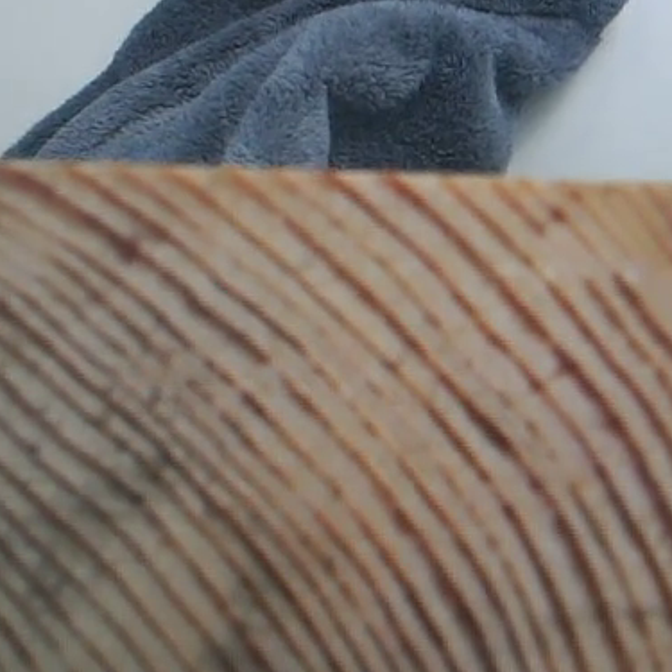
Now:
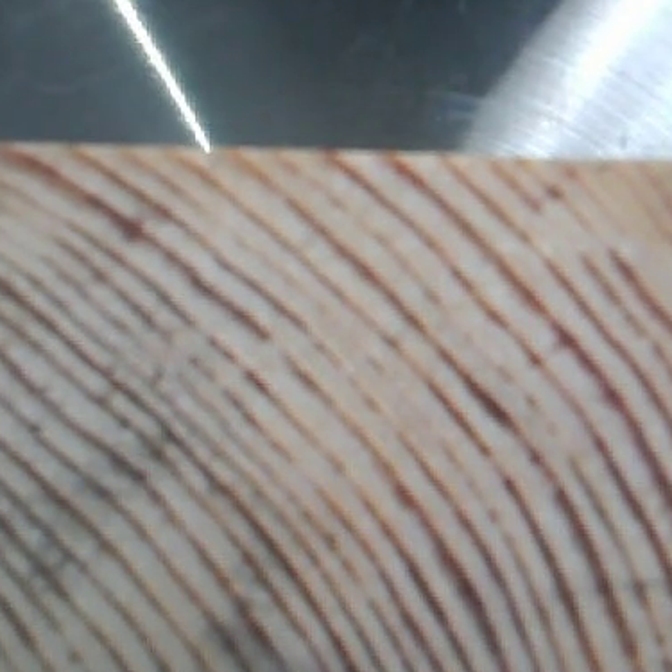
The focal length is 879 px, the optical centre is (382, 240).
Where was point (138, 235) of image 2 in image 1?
moved
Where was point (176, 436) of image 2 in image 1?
moved
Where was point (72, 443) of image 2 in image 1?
moved
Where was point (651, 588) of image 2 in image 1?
moved
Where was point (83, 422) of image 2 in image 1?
moved
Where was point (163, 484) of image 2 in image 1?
moved
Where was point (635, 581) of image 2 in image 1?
moved
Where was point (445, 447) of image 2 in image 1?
moved
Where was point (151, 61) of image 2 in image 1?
out of view
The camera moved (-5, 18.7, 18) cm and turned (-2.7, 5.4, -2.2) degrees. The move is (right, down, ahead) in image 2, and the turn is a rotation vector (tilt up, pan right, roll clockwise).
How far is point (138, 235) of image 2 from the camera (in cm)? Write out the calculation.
In image 1: it moved, so can't triangulate
Depth ≈ 7.4 cm
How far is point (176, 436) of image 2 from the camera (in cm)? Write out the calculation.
In image 1: it moved, so can't triangulate
Depth ≈ 7.2 cm
